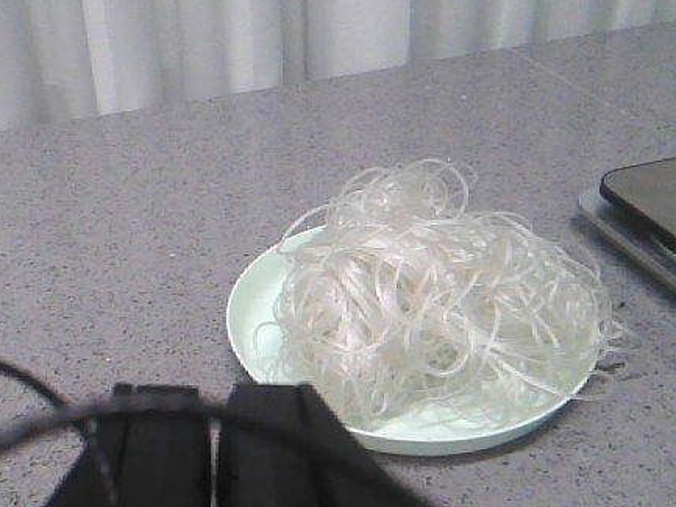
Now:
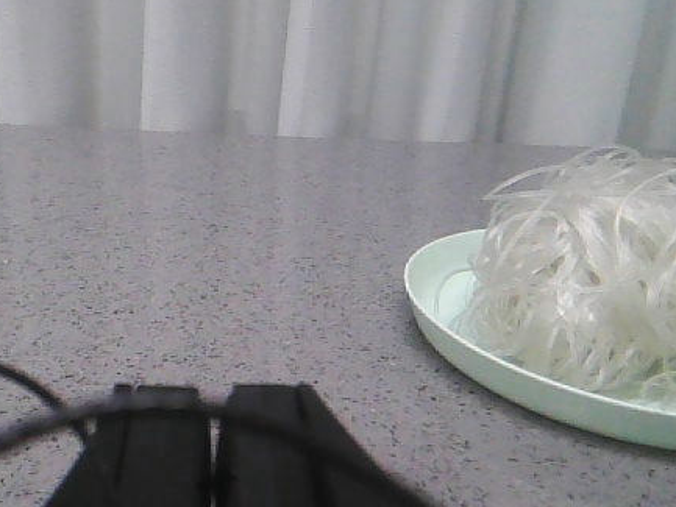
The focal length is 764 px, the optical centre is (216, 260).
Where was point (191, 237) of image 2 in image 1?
[37, 293]
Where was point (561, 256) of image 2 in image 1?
[339, 317]
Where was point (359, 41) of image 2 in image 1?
[158, 7]
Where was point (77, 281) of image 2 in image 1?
out of view
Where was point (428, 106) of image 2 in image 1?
[236, 59]
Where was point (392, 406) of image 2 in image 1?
hidden
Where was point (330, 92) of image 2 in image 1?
[141, 64]
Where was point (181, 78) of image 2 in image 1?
out of view
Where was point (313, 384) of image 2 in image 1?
hidden
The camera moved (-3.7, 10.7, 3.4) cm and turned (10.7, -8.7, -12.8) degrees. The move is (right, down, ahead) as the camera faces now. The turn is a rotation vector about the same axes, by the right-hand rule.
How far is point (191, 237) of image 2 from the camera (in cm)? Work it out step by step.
In image 1: (37, 293)
Lens distortion: small
With the camera's turn undone = (37, 293) rotated by (-10.7, 8.7, 12.8) degrees = (134, 407)
Shift in y = 407 − 237 = 170 px
Pixels from centre = 407 − 260 = 147 px
Depth = (focal length × move down − pixels from centre × move ahead) ÷ shift = (764 × 10.7 − 147 × 3.4) ÷ 170 = (8174.8 − 499.8) ÷ 170 = 7675 ÷ 170 = 45.1 cm
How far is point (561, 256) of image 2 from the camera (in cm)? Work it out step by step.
In image 1: (339, 317)
Lens distortion: small
With the camera's turn undone = (339, 317) rotated by (-10.7, 8.7, 12.8) degrees = (434, 510)
Shift in y = 510 − 256 = 254 px
Pixels from centre = 510 − 260 = 250 px
Depth = (focal length × move down − pixels from centre × move ahead) ÷ shift = (764 × 10.7 − 250 × 3.4) ÷ 254 = (8174.8 − 850) ÷ 254 = 7324.8 ÷ 254 = 28.8 cm
